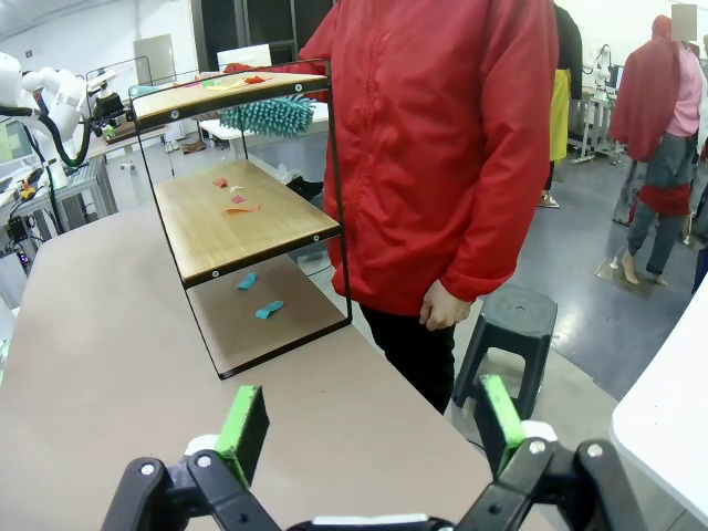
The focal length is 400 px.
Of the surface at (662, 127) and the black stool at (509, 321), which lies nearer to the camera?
The black stool at (509, 321) is closest.
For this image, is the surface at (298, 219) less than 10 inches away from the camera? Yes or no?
No
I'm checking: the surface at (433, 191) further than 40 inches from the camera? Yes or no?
No
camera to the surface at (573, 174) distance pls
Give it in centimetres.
Close to 330.8 centimetres.
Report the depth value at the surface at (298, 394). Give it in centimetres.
47.7 centimetres or so.
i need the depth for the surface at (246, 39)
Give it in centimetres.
613.2 centimetres, roughly.
